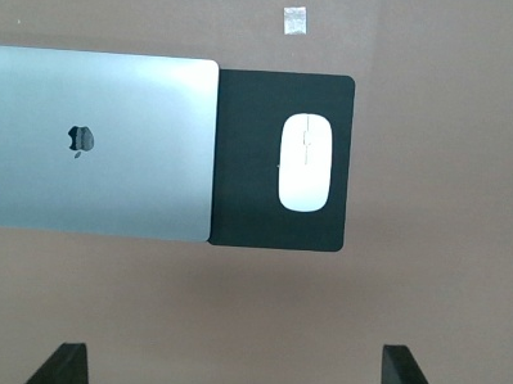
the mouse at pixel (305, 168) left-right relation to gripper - Right.
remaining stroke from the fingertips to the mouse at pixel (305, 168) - 41.7 cm.
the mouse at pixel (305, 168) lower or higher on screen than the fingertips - Higher.
